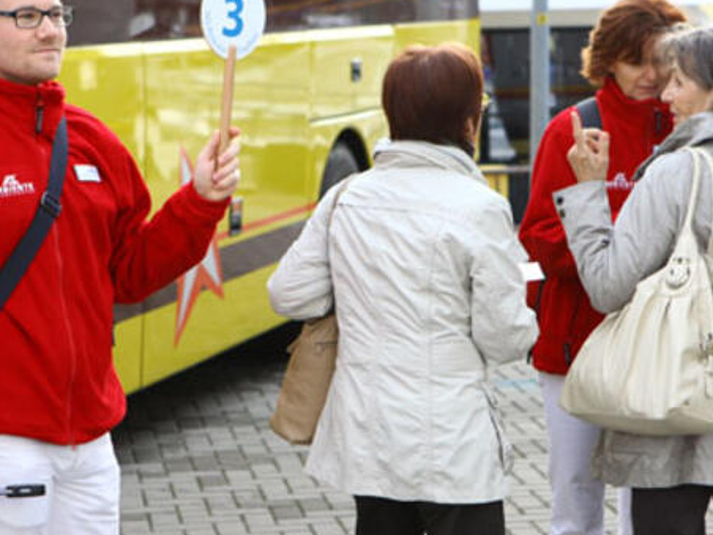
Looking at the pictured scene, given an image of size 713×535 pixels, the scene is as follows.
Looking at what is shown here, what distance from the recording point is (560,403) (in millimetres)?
3991

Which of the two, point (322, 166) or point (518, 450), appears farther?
point (322, 166)

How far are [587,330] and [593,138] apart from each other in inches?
23.7

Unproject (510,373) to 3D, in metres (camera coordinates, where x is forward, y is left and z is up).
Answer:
(9.62, -0.86, -0.59)

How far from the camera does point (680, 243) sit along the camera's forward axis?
370 cm

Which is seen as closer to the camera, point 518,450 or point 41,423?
point 41,423

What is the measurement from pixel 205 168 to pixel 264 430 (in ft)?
15.8

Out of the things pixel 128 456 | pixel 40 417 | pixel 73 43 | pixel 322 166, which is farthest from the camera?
pixel 322 166

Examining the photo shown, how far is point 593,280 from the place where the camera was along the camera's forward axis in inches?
152

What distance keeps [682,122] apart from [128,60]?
340cm

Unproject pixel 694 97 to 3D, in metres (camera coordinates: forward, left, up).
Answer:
(3.83, -0.75, 0.38)

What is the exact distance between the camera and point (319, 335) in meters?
3.81

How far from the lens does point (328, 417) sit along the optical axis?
378 centimetres

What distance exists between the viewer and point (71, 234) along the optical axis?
3343 millimetres

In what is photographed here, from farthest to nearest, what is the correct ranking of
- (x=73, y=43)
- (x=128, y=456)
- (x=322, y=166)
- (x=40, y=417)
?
(x=322, y=166) > (x=128, y=456) > (x=73, y=43) > (x=40, y=417)

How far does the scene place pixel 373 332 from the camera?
3.67m

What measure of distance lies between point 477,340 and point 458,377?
0.29ft

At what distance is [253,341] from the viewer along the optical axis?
10008mm

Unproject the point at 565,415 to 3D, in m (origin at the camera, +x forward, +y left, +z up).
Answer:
(4.46, -0.54, -0.38)

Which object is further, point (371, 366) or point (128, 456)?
point (128, 456)

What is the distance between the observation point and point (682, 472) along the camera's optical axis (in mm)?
3807

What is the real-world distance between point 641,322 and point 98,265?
1.17 meters

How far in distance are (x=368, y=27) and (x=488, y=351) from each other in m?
6.11
